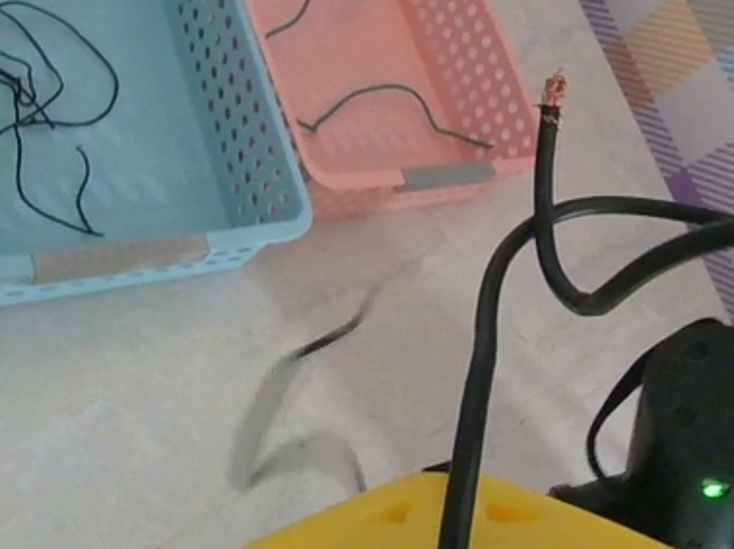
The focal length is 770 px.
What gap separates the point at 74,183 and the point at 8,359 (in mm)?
107

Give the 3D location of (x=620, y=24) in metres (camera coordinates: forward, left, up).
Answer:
(0.854, -0.297, 0.294)

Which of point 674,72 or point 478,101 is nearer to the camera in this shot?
point 478,101

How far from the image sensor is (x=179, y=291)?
459 millimetres

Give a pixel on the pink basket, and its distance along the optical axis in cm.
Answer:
(463,30), 59.3 cm

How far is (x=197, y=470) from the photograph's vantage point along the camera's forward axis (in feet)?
1.400

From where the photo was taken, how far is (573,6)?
0.798 meters

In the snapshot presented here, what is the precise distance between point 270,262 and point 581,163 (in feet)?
1.133

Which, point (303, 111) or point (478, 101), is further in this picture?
point (478, 101)

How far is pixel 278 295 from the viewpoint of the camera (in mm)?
489

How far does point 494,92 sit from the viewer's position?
577mm

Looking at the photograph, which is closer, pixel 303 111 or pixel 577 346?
pixel 303 111

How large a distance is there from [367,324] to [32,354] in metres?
0.201

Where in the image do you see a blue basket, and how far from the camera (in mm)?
[249, 175], 469 mm

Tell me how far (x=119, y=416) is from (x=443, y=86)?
0.357 m

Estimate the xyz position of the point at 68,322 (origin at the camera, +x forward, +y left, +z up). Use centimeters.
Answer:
(42.2, 15.7, -2.5)

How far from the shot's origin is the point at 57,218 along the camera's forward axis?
0.437 metres

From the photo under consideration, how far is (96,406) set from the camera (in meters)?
0.414

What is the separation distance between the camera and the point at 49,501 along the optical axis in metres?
0.388

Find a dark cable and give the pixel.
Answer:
(478, 340)
